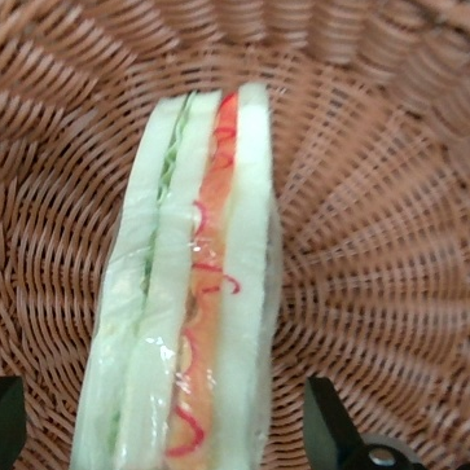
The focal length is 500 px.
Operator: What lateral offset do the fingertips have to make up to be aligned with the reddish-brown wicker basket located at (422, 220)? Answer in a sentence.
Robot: The left/right gap between the gripper fingers and the reddish-brown wicker basket located at (422, 220) measures 11 centimeters right.
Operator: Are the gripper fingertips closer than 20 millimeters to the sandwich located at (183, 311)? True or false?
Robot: False
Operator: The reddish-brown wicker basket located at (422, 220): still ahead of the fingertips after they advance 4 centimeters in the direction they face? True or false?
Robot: True
